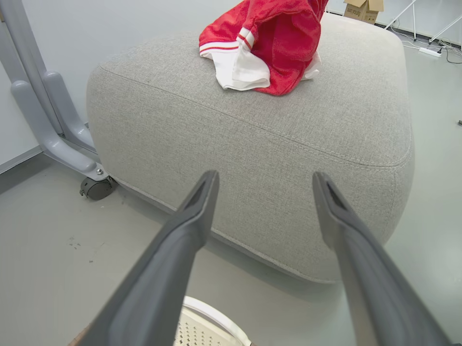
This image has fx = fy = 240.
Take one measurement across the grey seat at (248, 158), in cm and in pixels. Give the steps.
Actual size ≈ 52.3 cm
Edges: (113, 177), (412, 137)
Apparent size = sqrt((412 - 113)^2 + (177 - 137)^2) = 302 px
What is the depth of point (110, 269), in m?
0.44
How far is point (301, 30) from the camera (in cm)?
27.4
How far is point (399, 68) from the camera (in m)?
0.54
